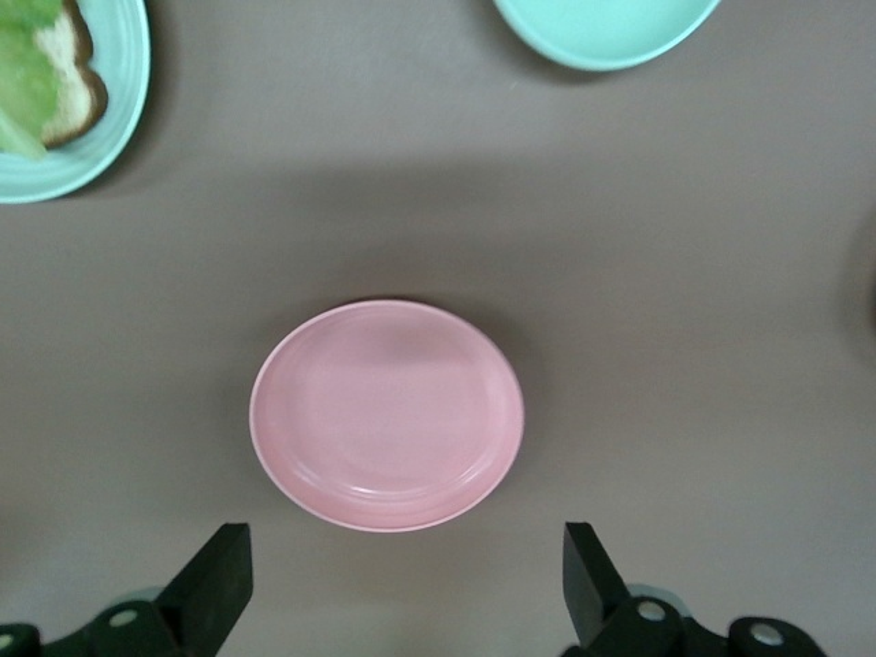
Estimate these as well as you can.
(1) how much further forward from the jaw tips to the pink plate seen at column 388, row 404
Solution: Approx. 24.0 centimeters.
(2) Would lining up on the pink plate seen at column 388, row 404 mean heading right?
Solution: No.
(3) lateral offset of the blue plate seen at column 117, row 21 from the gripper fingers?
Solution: It's 17.0 centimeters left.
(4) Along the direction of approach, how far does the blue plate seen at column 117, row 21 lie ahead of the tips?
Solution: Approximately 14.7 centimeters.
